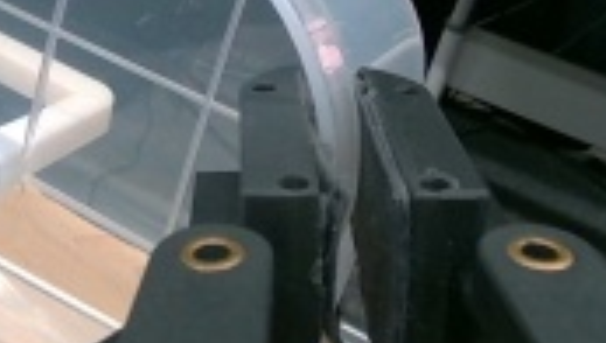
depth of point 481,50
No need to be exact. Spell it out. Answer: one hundred fifty-six centimetres
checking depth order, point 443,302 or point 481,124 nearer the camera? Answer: point 443,302
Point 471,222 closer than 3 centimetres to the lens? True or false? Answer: false
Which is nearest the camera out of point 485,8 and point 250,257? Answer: point 250,257
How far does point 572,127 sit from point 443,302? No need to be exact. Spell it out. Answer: one hundred fifty-nine centimetres
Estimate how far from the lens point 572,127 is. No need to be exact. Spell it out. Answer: one hundred fifty-seven centimetres
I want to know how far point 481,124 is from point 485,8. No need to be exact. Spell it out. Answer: forty-two centimetres
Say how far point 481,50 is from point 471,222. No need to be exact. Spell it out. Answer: one hundred fifty-four centimetres
